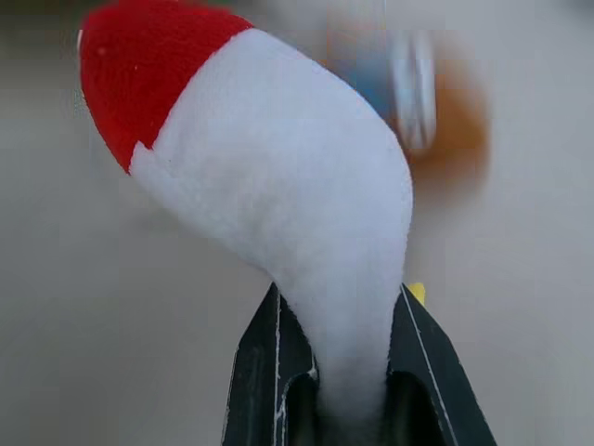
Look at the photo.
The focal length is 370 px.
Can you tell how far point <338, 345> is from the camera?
Looks like 0.06 meters.

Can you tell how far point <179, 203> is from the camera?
Looks like 0.07 meters.

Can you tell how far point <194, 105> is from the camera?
Looks like 0.07 meters.

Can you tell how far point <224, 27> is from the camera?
Looks like 0.08 meters.

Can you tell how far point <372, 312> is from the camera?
Looks like 0.06 meters.

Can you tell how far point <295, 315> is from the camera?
Looks like 0.06 meters.

